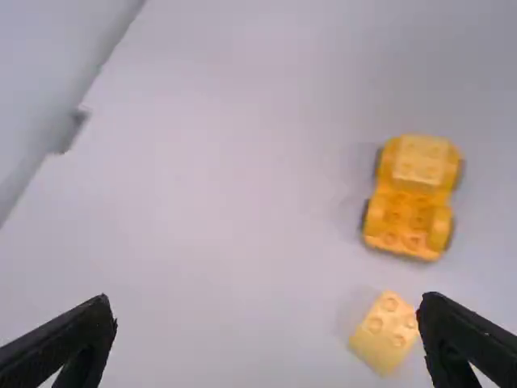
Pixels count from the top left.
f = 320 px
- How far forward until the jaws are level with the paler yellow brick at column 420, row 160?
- 0.147m
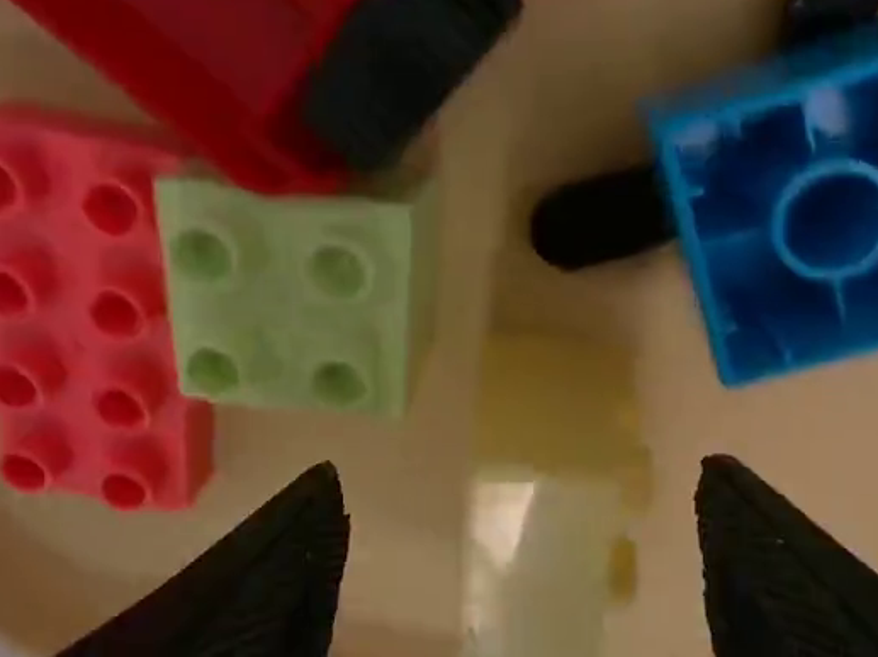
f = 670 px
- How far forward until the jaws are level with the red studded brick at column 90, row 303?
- 0.015m
